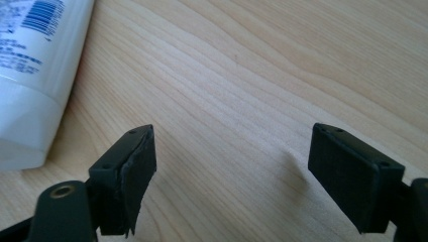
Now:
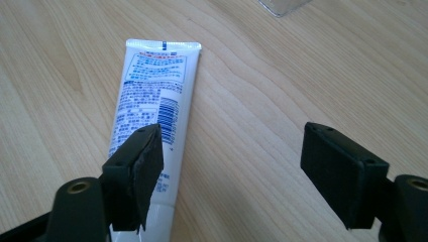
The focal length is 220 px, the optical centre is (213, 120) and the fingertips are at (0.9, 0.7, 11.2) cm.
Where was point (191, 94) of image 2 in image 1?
[87, 14]
